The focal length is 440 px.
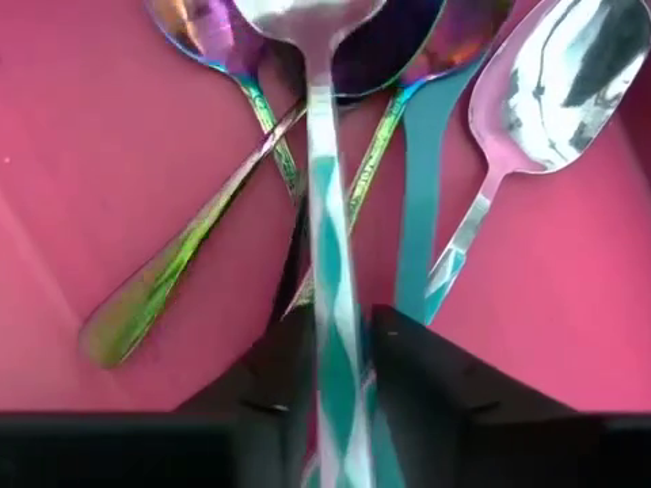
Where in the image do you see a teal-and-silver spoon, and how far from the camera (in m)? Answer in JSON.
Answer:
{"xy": [328, 244], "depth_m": 0.106}

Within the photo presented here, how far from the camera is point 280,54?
11.4 cm

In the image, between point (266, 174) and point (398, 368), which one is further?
point (266, 174)

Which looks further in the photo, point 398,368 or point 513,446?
point 398,368

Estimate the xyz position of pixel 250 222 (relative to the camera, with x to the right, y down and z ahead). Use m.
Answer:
(-0.021, -0.006, 0.121)

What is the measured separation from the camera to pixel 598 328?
0.471ft

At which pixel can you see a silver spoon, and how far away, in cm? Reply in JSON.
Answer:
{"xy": [540, 94], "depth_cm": 11.6}

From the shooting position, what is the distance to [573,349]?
0.143 meters

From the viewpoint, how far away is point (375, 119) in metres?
0.120

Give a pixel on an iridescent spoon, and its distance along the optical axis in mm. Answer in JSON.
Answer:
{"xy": [201, 232], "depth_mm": 117}

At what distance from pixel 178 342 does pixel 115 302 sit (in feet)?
0.066

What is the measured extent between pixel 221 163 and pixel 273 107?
21 mm

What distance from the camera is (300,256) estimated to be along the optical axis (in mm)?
119

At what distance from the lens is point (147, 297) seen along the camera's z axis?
116 millimetres

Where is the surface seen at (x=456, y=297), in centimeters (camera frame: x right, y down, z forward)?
(3.9, 1.6, 13.4)

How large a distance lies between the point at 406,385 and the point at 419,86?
0.078m

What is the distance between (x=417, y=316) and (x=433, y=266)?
0.048ft

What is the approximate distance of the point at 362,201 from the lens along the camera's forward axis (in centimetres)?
12.1

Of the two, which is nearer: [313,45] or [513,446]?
[513,446]

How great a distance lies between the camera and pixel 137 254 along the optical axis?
0.117 m
